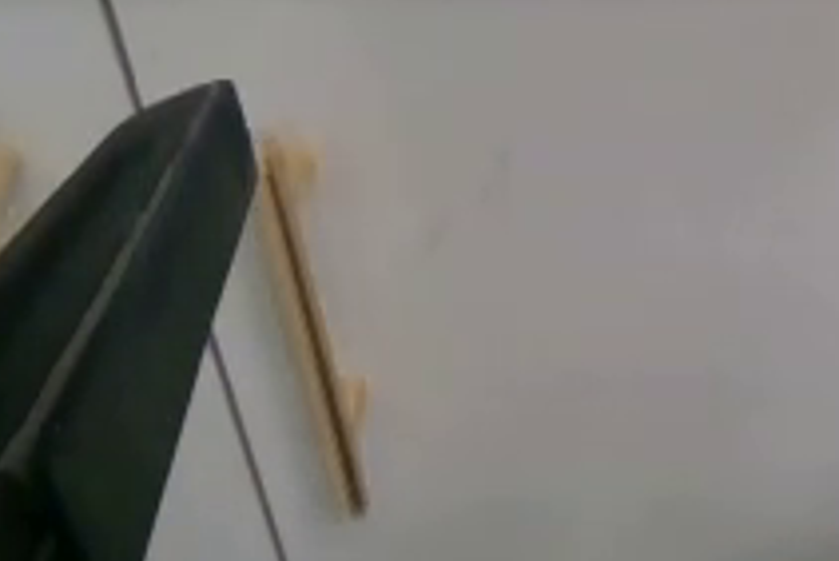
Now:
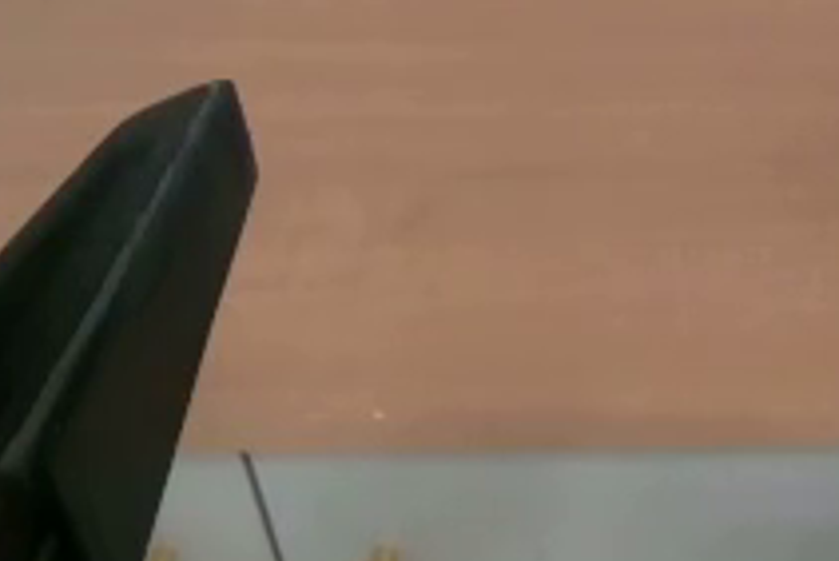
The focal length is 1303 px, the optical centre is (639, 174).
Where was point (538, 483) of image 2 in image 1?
out of view
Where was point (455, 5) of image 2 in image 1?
out of view
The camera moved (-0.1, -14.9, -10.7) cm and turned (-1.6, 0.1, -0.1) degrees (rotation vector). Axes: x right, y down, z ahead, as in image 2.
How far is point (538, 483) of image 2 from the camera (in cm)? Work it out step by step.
In image 1: out of view, so can't triangulate
Depth by eye ~ 40.2 cm
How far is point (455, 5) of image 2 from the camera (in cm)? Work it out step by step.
In image 1: out of view, so can't triangulate
Depth by eye ~ 52.7 cm
